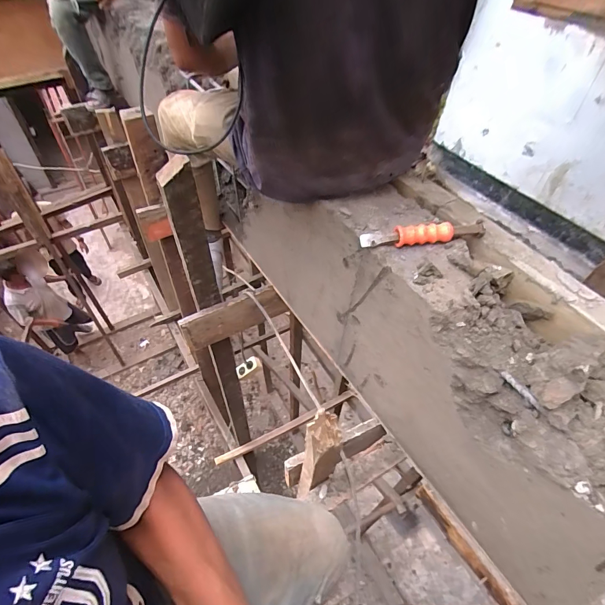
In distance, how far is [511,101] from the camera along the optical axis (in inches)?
51.86

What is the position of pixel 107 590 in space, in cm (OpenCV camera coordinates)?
(-12.0, 17.8, 20.7)

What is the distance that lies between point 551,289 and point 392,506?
155.7cm

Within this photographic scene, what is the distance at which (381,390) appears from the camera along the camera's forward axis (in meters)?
0.77

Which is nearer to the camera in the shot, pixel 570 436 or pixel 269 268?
pixel 570 436

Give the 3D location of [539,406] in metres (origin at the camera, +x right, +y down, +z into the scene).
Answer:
(0.310, 0.138, 0.490)

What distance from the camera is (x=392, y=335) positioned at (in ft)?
2.20

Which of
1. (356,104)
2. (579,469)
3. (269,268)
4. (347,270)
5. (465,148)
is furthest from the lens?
(465,148)

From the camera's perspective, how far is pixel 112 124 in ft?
5.21

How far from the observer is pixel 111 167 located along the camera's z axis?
1.70m

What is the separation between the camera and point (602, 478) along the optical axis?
1.459ft

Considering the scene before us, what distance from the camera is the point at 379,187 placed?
2.360 ft

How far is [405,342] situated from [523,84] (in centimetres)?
112.9

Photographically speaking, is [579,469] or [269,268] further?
[269,268]

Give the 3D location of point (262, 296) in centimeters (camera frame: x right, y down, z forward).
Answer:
(-12.4, -1.6, 110.8)

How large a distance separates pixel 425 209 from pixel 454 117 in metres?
1.05

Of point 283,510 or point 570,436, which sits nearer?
point 570,436

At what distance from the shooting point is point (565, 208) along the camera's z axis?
4.235ft

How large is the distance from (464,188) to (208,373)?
1656 mm

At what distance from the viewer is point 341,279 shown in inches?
29.35

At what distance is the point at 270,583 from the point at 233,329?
0.76m

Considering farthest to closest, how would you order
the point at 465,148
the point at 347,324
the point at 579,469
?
the point at 465,148
the point at 347,324
the point at 579,469

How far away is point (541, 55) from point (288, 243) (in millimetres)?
990
